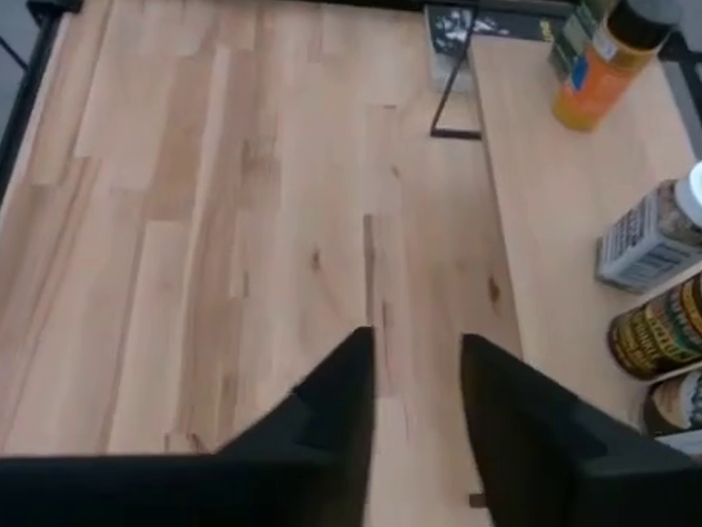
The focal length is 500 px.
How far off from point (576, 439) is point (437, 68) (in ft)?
2.083

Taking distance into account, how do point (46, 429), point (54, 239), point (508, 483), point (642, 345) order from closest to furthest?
point (508, 483), point (642, 345), point (46, 429), point (54, 239)

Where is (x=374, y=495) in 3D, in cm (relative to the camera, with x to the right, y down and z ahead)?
(2.1, 20.1, 43.0)

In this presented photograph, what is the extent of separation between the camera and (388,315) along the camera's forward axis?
19.74 inches

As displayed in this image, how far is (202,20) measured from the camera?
64.6 cm

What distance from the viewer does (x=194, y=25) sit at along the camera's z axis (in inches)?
25.28

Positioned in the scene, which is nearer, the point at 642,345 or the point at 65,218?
the point at 642,345

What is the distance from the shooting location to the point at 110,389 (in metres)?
0.448

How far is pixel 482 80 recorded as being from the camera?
0.448 m

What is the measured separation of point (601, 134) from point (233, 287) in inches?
14.65

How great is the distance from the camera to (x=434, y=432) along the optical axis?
45.7 centimetres

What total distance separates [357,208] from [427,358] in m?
0.178

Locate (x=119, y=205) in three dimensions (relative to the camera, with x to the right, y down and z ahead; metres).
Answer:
(-0.238, -0.059, 0.524)

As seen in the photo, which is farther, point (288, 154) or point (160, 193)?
point (288, 154)

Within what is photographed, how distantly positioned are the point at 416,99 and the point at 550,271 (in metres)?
0.339

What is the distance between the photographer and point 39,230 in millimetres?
505

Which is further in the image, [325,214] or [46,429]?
[325,214]

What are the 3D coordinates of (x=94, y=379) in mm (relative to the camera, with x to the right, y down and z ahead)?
(-227, 103, 450)

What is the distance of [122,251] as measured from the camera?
503 mm

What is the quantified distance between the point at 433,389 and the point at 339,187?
9.47 inches

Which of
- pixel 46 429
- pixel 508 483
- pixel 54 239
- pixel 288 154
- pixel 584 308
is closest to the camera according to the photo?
pixel 508 483

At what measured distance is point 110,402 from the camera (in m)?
0.443

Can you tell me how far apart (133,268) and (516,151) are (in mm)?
376
